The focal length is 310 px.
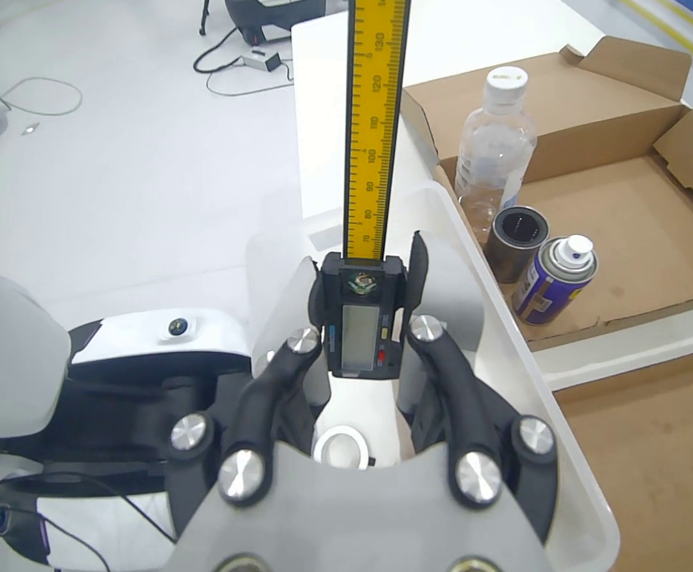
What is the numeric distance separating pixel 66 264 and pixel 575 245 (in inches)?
77.40

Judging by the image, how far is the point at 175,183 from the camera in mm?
1614

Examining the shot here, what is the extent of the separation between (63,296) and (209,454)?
1.804m

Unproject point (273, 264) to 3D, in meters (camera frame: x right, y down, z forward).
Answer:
(-0.076, -0.023, 0.333)

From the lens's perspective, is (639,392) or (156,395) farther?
(156,395)

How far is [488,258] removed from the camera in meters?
0.308

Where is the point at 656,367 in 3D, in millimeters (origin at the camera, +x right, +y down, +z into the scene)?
(251, 68, 231)

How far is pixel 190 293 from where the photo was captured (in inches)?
50.93

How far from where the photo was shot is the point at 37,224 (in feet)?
5.458

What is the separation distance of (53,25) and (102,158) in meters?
2.701

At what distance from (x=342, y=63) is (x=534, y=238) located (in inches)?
21.86

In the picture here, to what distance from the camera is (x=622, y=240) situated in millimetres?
318

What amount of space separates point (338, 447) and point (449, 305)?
247 mm

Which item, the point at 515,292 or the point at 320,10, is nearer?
the point at 515,292

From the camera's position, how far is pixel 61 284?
4.687 feet

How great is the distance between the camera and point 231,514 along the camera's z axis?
0.057 m

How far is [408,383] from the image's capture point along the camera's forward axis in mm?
90

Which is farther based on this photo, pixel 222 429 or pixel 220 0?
pixel 220 0

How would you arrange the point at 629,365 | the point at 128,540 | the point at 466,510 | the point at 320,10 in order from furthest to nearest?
the point at 320,10 > the point at 128,540 > the point at 629,365 > the point at 466,510

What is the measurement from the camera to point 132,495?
2.159 ft

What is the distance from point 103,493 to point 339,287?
877 millimetres

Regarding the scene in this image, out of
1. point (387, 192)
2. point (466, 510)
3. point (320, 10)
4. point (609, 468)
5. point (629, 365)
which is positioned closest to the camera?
point (466, 510)

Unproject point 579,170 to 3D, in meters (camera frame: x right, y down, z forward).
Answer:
(0.298, -0.147, 0.366)
